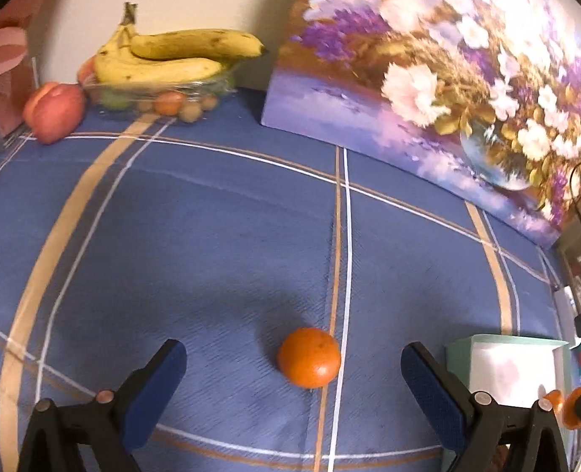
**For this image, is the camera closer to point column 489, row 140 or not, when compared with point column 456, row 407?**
no

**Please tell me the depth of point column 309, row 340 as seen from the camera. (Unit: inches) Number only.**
5.2

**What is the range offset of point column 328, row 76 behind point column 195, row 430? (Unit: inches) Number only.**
5.0

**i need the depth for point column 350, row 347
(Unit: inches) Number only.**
6.3

